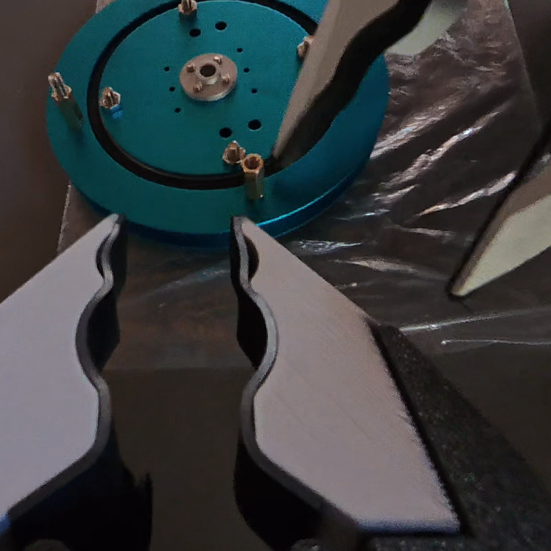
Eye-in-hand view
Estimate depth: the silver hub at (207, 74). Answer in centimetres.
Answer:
18.2 cm.
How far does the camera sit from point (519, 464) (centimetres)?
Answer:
7.8 cm.
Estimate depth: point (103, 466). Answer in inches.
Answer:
2.7 in.
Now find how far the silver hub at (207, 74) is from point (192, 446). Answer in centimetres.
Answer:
12.6 cm.
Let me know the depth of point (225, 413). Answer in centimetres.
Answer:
16.1 cm.
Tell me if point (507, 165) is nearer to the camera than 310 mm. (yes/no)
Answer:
Yes.
